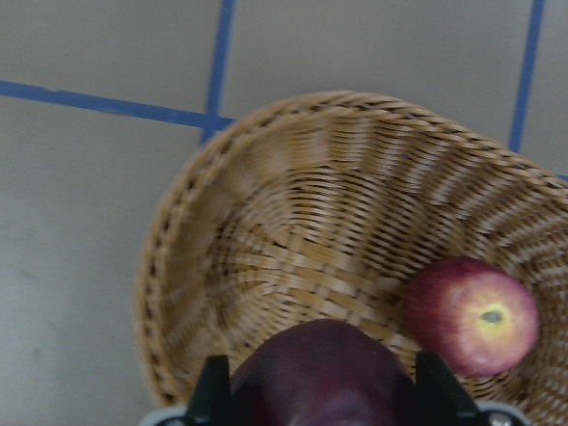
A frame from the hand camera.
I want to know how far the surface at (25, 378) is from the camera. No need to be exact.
~31 cm
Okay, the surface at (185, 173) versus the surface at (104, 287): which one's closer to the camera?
the surface at (185, 173)
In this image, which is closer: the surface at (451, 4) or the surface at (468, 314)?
the surface at (468, 314)
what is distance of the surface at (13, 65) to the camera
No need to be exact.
~30 cm
